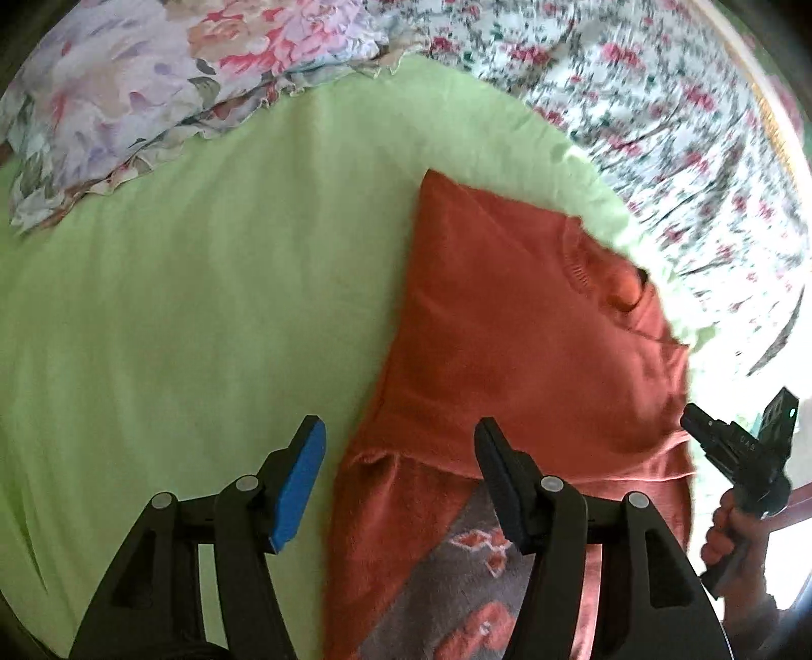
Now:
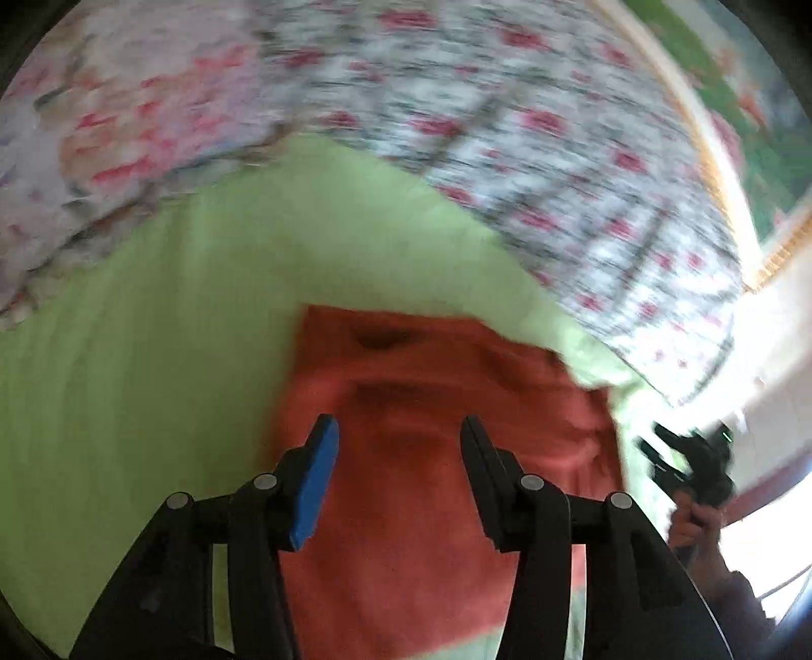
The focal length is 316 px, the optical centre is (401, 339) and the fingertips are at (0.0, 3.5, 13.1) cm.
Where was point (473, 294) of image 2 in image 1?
[568, 201]
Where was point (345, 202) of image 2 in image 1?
[453, 107]
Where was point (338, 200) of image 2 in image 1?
[447, 105]
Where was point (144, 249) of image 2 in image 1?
[264, 129]
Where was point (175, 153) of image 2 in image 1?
[294, 53]
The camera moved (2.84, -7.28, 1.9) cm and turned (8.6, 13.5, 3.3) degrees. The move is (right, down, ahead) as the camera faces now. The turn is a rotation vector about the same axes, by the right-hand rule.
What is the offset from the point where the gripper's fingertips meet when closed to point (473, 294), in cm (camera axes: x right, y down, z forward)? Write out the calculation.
Same point in image 1: (568, 201)
Lens distortion: too large to triangulate
Estimated depth ≈ 34.6 cm
Right of the camera ≈ 8.1 cm
Down from the camera ≈ -5.1 cm
From the fingertips = (right, down, depth) - fingertips = (8.1, -5.1, 34.6) - (0.0, 3.5, 13.1) = (8.1, -8.6, 21.5) cm
Is that point where the fingertips would close? no
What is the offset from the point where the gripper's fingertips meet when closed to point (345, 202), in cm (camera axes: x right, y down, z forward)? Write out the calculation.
Same point in image 1: (453, 107)
Lens distortion: too large to triangulate
Estimated depth ≈ 28.7 cm
Right of the camera ≈ -5.5 cm
Down from the camera ≈ -13.6 cm
From the fingertips = (right, down, depth) - fingertips = (-5.5, -13.6, 28.7) - (0.0, 3.5, 13.1) = (-5.5, -17.1, 15.6) cm
Is that point where the fingertips would close? no
